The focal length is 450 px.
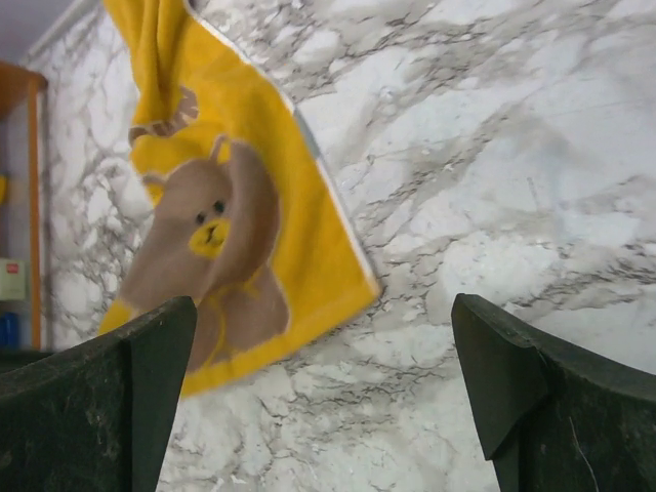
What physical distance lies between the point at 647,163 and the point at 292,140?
228mm

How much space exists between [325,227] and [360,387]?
114 mm

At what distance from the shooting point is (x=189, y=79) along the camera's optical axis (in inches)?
16.29

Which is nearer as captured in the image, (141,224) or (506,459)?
(506,459)

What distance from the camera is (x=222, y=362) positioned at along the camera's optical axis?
1.015 feet

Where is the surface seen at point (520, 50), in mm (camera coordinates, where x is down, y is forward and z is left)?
(-110, 246, -109)

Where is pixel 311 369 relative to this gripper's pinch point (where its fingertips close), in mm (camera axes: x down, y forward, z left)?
(72, 181, 11)

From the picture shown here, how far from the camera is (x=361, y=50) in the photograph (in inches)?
12.28

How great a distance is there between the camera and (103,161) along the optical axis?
53.0 centimetres

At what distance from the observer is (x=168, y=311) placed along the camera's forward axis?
0.422 feet

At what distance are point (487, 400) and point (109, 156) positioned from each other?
1.720 feet

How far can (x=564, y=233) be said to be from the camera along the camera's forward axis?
22.9cm

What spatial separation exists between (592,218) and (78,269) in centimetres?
56.1

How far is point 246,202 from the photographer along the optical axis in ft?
1.10

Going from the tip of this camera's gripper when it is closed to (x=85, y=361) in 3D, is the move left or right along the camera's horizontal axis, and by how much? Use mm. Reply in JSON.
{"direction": "left", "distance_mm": 48}

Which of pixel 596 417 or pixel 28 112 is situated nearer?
pixel 596 417

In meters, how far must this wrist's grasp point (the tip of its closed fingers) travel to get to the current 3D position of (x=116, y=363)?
0.07

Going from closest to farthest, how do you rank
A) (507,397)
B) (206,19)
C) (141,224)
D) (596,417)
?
(596,417) < (507,397) < (206,19) < (141,224)

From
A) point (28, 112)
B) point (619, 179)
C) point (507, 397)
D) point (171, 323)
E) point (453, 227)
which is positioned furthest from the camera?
point (28, 112)

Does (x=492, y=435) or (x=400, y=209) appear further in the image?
(x=400, y=209)

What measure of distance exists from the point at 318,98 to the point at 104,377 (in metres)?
0.28

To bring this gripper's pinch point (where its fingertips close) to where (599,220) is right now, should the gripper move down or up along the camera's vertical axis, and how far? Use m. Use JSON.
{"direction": "up", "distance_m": 0.032}

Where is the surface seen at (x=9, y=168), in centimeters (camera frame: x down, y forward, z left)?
(-11.7, 68.2, 47.9)

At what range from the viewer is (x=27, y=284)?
0.62 metres

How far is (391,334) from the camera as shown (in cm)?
29.0

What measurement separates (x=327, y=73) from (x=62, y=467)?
0.999ft

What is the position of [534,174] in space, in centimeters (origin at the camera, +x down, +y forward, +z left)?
(-3.9, 23.9, -11.3)
